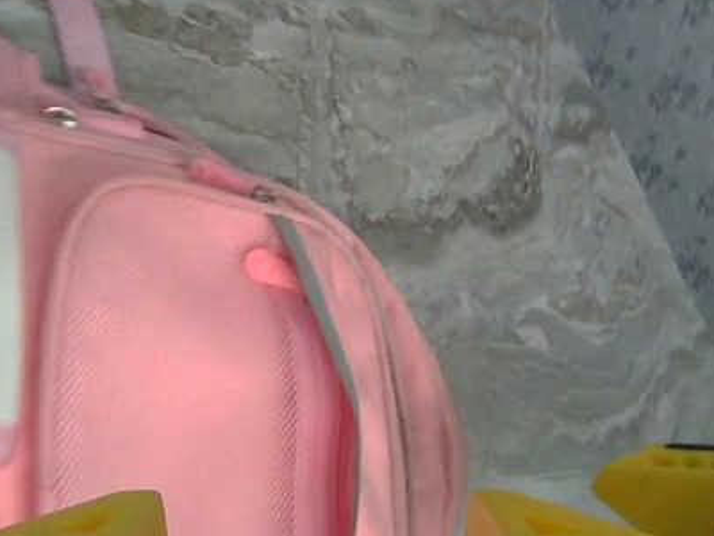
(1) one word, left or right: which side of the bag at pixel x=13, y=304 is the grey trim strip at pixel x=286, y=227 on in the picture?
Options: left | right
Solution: right
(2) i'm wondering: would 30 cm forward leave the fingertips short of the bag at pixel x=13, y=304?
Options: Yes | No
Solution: No
